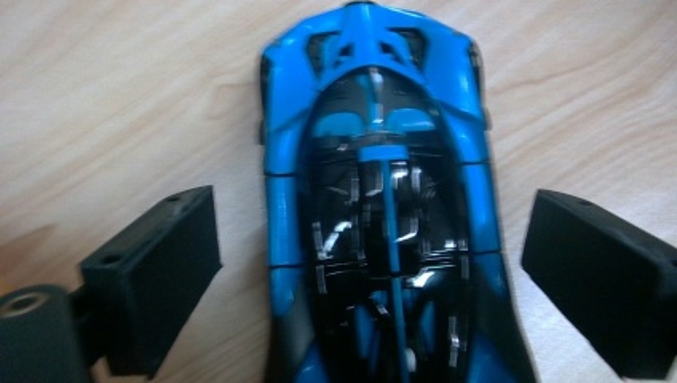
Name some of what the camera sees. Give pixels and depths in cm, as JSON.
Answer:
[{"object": "blue toy car", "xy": [376, 208], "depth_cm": 7.8}]

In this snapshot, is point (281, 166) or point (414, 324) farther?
point (281, 166)

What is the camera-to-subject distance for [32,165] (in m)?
0.123

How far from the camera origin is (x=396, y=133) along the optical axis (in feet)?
0.310

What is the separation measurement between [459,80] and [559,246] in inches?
2.07

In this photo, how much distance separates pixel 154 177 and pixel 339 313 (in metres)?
0.085

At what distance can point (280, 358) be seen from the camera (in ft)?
0.248

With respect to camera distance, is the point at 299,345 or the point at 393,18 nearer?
the point at 299,345

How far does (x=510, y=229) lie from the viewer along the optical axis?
0.114 metres

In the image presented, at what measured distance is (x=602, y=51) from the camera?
12.9cm

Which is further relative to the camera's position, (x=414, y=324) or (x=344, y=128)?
(x=344, y=128)

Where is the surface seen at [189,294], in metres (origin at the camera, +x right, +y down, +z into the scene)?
(-0.034, 0.024, 0.079)

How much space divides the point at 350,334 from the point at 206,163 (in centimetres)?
7.9

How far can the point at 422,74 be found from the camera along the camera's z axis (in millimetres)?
102

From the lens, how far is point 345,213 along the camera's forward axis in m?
0.080

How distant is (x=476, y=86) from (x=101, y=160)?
12.8 centimetres

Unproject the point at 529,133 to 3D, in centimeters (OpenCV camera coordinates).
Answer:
(6.7, -2.1, 12.2)

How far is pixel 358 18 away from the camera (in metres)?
0.108
